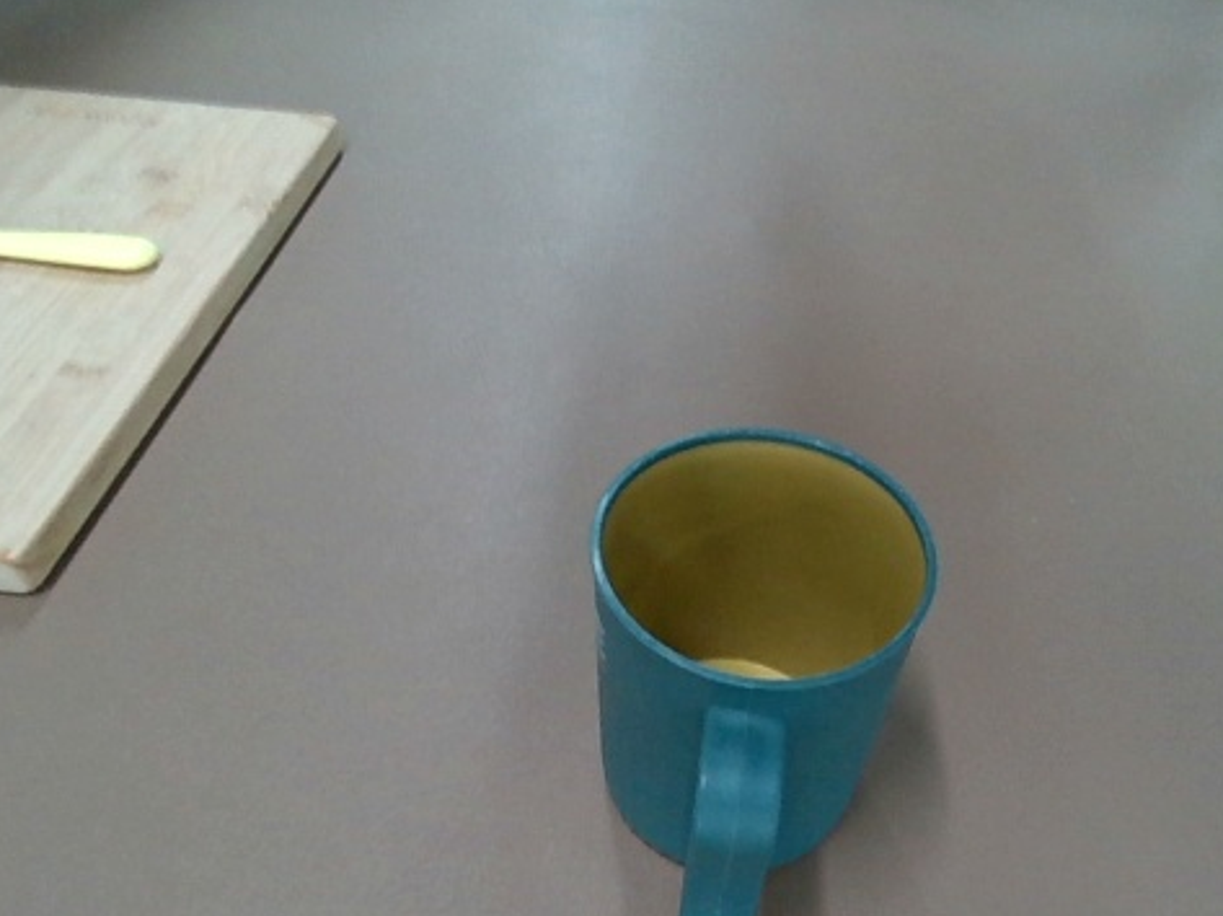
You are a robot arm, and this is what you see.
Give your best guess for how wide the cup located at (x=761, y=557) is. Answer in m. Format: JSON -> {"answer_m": 0.070}
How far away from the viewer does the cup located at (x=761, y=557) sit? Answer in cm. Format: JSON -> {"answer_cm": 28.4}
